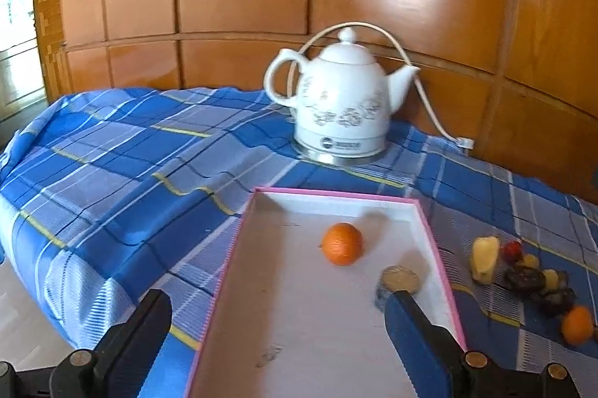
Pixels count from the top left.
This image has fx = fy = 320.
Can you tell whether the small orange fruit located at [341, 245] is farther from the camera or closer to it than the white electric kettle?
Closer.
In the picture, is the white electric kettle further left or further right than the red fruit located at [512, 252]?
Left.
Quick one: the small orange fruit located at [341, 245] narrower than 54 mm? (yes/no)
Yes.
With the red fruit located at [512, 252] as the goal, is the required motion of the small orange fruit located at [341, 245] to the left or to the right in the image?
Right.
Toward the white electric kettle in the image: is the red fruit located at [512, 252] moved up or down?
Up.
